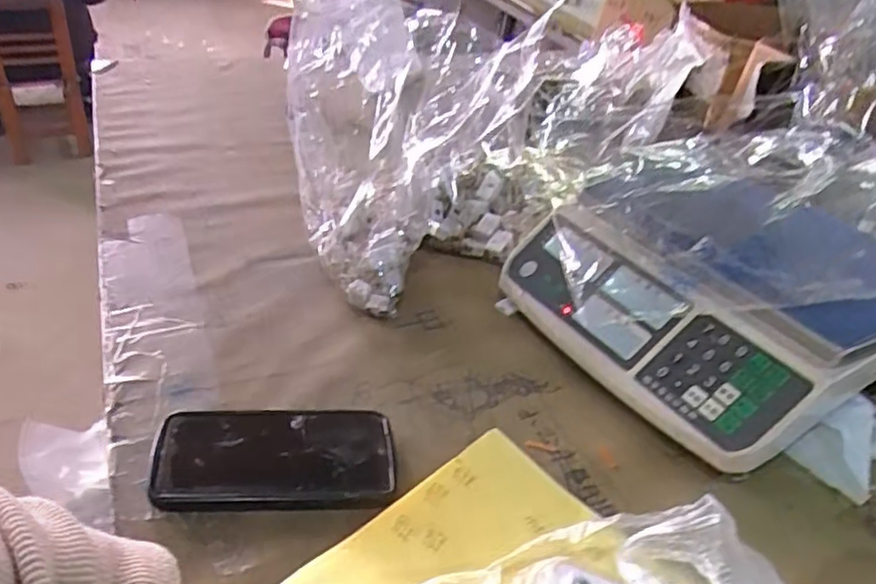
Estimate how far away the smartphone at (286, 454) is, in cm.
46.5
